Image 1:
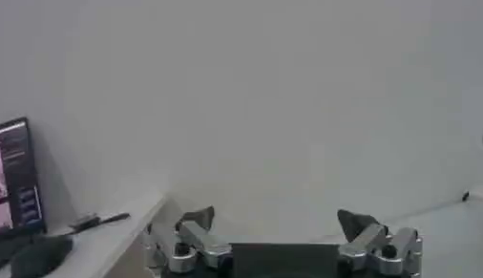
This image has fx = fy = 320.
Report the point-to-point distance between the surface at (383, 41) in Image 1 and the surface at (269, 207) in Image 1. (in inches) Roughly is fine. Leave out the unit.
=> 17
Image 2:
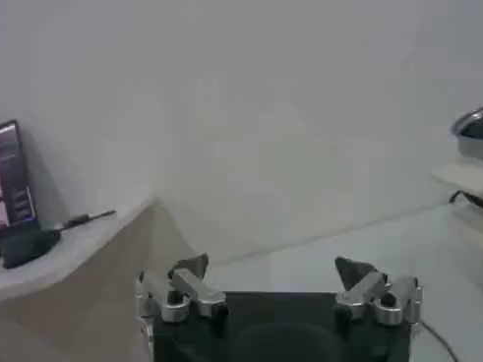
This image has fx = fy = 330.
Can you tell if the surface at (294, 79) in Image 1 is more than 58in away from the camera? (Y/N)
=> N.
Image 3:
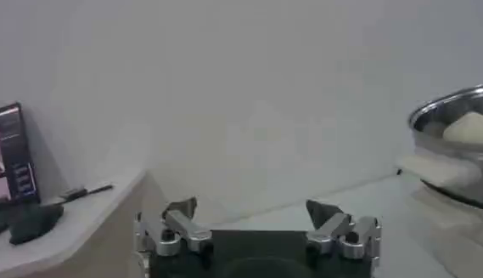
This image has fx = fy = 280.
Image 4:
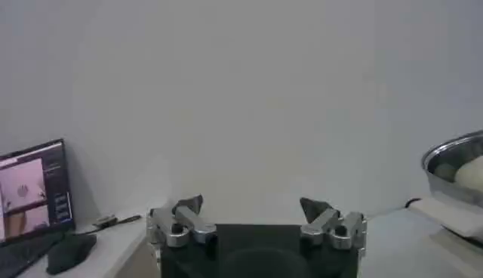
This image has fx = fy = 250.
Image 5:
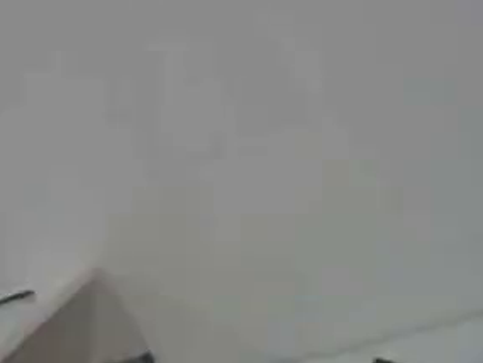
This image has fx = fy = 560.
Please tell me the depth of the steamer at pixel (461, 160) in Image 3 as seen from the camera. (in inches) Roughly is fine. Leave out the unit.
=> 12
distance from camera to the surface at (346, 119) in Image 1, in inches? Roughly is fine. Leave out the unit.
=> 25
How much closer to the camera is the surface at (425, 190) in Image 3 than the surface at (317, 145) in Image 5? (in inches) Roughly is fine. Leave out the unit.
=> 12
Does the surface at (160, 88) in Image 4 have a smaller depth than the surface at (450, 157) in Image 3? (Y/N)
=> N.
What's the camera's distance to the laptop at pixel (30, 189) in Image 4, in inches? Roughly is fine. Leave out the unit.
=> 26
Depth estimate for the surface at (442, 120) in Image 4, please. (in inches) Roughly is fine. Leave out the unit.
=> 25
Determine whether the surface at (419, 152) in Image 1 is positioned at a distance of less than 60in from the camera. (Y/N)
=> Y.
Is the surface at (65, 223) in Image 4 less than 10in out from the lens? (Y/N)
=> N.
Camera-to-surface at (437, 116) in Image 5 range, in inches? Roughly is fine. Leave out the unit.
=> 26
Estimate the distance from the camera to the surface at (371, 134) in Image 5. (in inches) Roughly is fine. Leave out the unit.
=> 27
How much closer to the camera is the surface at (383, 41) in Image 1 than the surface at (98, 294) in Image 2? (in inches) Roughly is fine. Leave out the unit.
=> 8
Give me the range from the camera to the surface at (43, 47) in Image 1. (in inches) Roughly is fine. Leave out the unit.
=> 27
